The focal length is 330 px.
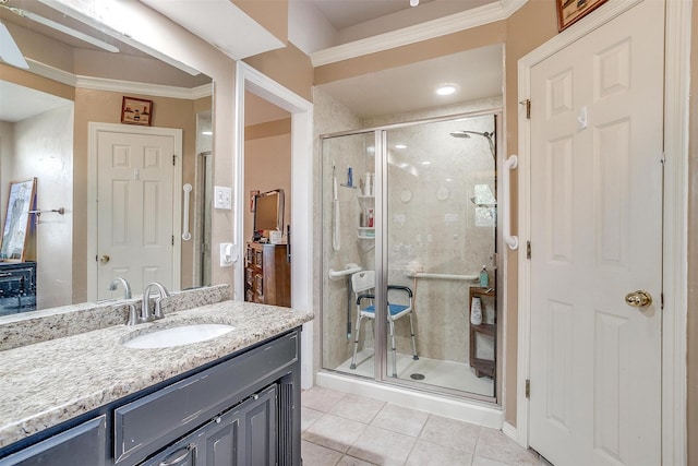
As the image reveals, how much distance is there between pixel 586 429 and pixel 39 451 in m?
2.03

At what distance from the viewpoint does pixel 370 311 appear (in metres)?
2.76

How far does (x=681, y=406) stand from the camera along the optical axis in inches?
48.3

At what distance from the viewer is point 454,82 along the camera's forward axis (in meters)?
2.59

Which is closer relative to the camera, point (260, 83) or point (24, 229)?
point (24, 229)

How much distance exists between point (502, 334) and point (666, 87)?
59.3 inches

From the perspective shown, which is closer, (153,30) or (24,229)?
(24,229)

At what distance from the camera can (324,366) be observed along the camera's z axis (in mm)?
2787

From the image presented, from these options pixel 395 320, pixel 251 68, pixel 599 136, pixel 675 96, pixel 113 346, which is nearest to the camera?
pixel 113 346

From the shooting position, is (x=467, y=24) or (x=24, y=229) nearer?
(x=24, y=229)

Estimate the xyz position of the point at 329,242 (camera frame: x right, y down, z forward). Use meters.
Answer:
(-0.16, 0.08, 2.85)

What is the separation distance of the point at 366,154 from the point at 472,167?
0.83 meters

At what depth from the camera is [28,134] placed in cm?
109

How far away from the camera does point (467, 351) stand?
2.84m

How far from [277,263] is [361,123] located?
5.40ft

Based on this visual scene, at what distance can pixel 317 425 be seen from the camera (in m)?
2.15

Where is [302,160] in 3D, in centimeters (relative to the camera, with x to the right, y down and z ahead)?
(-37, -57, 265)

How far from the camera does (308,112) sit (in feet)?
8.66

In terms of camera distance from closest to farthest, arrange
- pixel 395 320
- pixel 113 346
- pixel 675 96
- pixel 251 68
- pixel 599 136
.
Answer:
1. pixel 113 346
2. pixel 675 96
3. pixel 599 136
4. pixel 251 68
5. pixel 395 320

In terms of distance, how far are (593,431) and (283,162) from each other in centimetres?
326

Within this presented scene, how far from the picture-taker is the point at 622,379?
1.44 meters

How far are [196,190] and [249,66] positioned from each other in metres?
0.86

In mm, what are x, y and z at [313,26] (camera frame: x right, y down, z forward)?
(-289, -1680, 2721)
